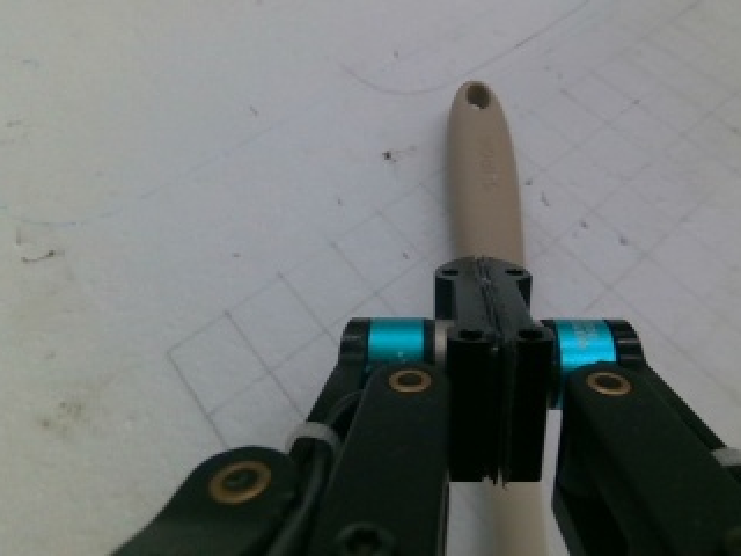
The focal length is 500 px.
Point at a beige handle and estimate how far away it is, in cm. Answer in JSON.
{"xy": [485, 195], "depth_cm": 16.9}
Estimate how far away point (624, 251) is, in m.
0.17
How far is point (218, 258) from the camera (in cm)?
16.3
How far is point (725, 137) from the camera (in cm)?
20.2
